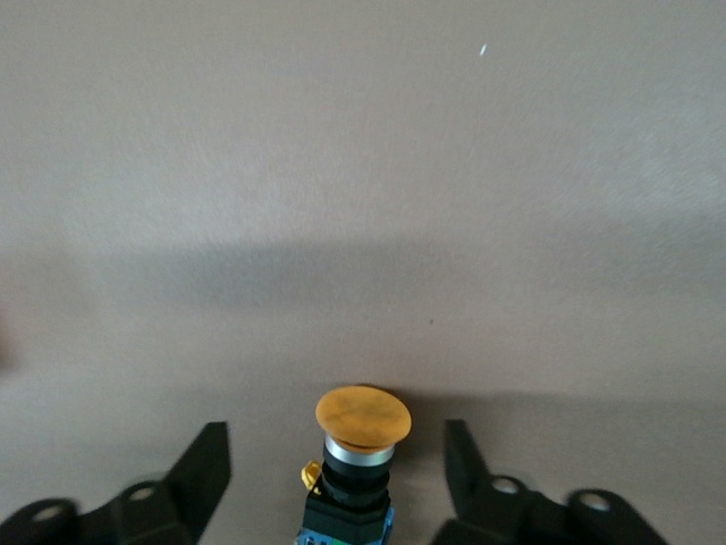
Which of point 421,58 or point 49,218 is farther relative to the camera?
point 49,218

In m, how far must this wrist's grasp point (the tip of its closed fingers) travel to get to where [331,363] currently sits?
0.042

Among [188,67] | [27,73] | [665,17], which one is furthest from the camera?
[27,73]

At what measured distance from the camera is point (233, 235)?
207 millimetres

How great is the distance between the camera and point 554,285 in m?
0.174

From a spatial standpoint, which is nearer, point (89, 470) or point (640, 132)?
point (640, 132)

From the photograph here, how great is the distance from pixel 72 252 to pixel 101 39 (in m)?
0.109

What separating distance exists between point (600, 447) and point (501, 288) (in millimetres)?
76

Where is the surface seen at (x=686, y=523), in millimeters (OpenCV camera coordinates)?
(127, 99, 173)

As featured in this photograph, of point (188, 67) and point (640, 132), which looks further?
point (188, 67)

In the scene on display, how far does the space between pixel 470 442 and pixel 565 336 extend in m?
0.069

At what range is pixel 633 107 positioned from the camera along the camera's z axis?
161 millimetres

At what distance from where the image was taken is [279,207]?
7.86 inches

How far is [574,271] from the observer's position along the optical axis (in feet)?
0.565

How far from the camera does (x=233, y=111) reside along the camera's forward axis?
201mm

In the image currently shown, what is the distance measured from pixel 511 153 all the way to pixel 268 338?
135mm

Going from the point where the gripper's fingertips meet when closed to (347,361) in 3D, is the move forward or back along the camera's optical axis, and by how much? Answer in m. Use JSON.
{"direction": "forward", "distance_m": 0.036}

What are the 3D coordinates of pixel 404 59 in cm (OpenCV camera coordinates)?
(1.6, -8.8, 17.9)

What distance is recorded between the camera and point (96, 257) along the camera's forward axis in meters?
0.229

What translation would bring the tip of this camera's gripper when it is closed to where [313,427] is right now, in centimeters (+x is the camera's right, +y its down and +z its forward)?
(-1.4, 1.3, 4.4)

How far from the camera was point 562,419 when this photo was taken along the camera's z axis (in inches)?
7.08

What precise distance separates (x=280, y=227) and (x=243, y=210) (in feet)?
0.067

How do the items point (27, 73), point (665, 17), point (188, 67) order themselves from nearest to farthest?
point (665, 17) < point (188, 67) < point (27, 73)

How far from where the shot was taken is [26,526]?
9.5 centimetres

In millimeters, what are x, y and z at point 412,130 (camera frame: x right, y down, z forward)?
(19, -60, 181)

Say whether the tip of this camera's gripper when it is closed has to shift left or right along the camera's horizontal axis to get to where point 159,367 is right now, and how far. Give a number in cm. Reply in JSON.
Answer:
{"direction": "left", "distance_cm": 9.6}

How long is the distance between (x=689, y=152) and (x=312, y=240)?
0.150 m
